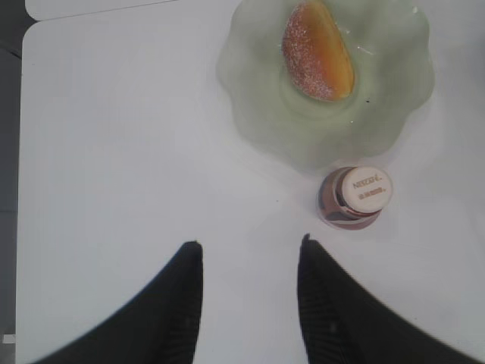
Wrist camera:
[INFO] gripper tip distance to the bread: 30.2 cm
